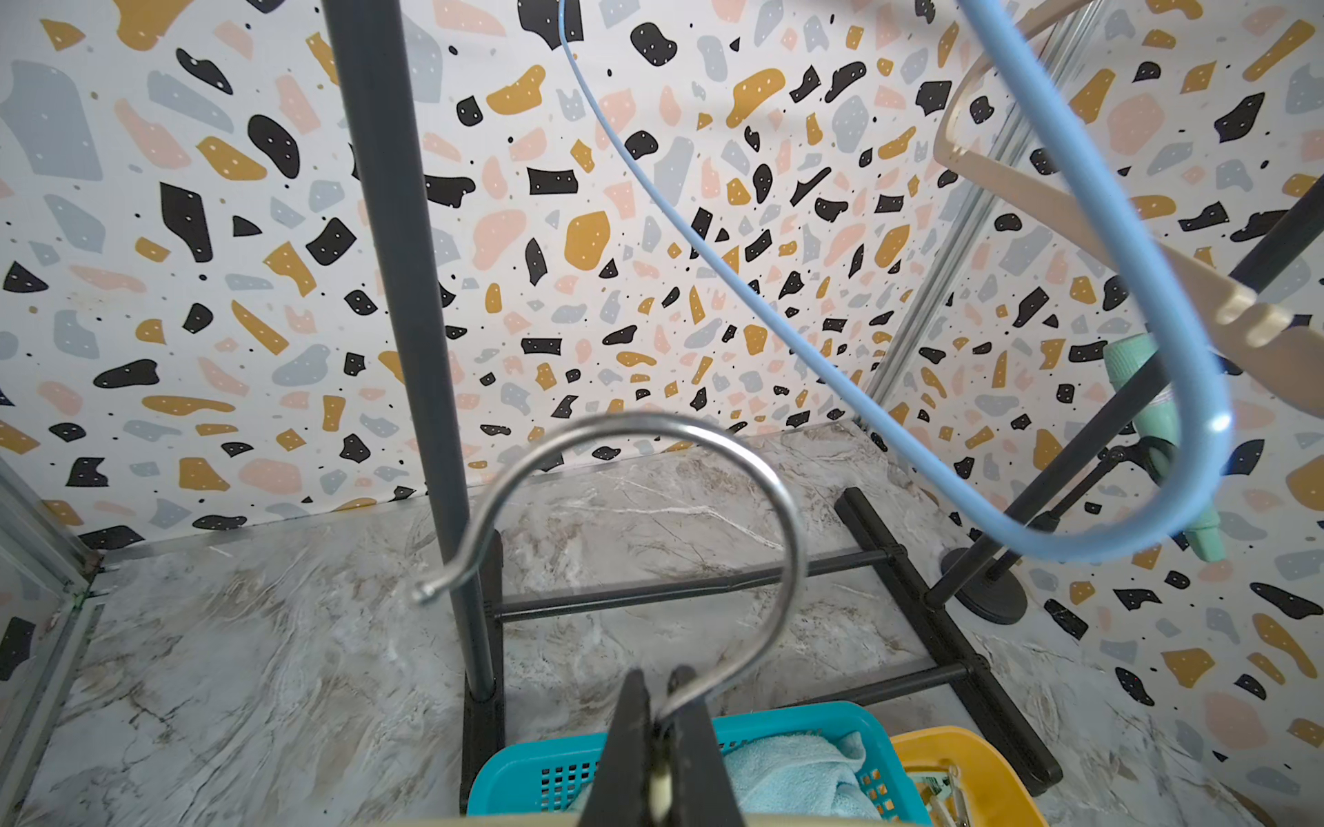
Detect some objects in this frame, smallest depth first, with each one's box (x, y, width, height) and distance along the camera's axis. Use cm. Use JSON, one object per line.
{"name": "black metal clothes rack", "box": [323, 0, 739, 811], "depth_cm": 14.2}
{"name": "teal plastic basket", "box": [468, 702, 464, 125], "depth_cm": 36.4}
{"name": "light blue towel", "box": [724, 733, 157, 87], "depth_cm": 37.1}
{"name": "yellow plastic basket", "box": [891, 726, 157, 101], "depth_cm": 45.5}
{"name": "black stand", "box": [460, 487, 602, 323], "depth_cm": 55.1}
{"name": "black stand", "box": [941, 436, 234, 189], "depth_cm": 66.5}

